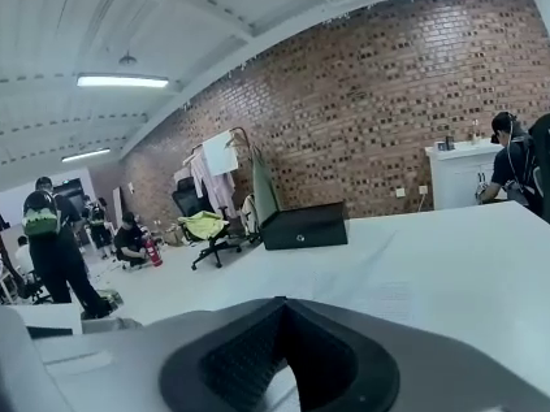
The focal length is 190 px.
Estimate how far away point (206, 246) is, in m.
3.037
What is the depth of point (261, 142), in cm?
253.5
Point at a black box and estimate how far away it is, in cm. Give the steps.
Location: (308, 226)
Endpoints: (260, 230), (344, 223)
Apparent span = sqrt((344 - 260)**2 + (230 - 223)**2) = 84 px
True span ~ 23.4 cm
Depth = focal length * true span / apparent span = 190 * 23.4 / 84 = 52.9 cm
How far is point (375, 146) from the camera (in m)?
1.939
